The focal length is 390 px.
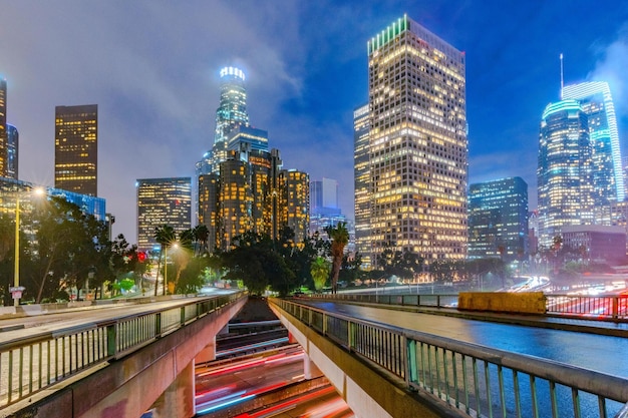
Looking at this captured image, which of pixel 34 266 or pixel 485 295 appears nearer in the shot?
pixel 485 295

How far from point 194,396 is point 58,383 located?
20.6 m

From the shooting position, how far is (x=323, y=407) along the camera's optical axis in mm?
27938

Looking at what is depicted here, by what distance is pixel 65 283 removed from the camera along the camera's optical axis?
56469 mm

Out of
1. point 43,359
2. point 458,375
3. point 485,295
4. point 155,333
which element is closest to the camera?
point 458,375

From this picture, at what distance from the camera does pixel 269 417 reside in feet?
86.7

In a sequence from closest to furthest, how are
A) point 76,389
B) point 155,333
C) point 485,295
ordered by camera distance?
point 76,389, point 155,333, point 485,295

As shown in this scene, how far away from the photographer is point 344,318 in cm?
988

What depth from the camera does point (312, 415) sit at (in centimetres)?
2658

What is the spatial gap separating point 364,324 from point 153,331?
7.67m

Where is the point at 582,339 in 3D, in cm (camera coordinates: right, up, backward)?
(831, -404, -1195)

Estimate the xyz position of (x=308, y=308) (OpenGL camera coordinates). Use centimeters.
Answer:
(-23, -411, -1598)

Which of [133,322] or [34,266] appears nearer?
[133,322]

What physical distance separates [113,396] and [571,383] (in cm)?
884

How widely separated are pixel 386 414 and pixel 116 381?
19.4ft

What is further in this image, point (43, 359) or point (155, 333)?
point (155, 333)

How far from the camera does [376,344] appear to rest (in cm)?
807

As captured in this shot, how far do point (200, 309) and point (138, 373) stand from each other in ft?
34.3

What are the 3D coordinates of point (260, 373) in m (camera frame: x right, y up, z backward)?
(-5.03, -15.41, -36.16)

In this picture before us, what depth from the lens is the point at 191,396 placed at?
24.5 meters

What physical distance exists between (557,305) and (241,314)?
59609 millimetres

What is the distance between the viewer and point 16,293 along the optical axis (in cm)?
2416

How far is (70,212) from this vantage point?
5397 cm
